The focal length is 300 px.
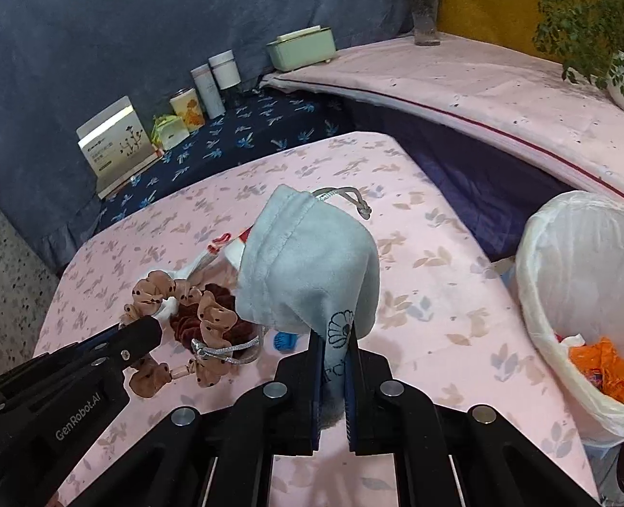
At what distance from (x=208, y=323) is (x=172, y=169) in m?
0.643

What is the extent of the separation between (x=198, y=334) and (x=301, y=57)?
0.862m

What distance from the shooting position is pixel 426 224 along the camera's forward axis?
10.89 inches

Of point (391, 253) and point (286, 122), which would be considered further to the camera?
point (286, 122)

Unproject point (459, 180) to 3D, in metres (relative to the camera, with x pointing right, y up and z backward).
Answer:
(0.351, 0.178, -0.637)

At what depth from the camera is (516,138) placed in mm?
309

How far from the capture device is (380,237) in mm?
287

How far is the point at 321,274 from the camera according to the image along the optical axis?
0.112 meters

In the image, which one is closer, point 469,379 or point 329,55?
point 469,379

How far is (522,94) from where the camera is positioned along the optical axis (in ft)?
1.282

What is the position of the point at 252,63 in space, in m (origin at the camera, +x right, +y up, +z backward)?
(-0.217, 0.659, -0.866)

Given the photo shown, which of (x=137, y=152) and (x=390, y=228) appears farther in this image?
(x=137, y=152)

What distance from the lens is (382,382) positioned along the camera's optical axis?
0.268 ft

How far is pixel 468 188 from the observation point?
625 mm

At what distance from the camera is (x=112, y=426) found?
21.3cm

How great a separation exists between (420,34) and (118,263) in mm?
1145

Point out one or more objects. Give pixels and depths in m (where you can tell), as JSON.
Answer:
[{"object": "small blue clip", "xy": [285, 340]}, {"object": "trash bin", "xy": [566, 243], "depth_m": 0.259}, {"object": "grey drawstring pouch", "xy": [307, 266], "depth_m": 0.115}]

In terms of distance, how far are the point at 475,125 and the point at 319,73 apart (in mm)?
486
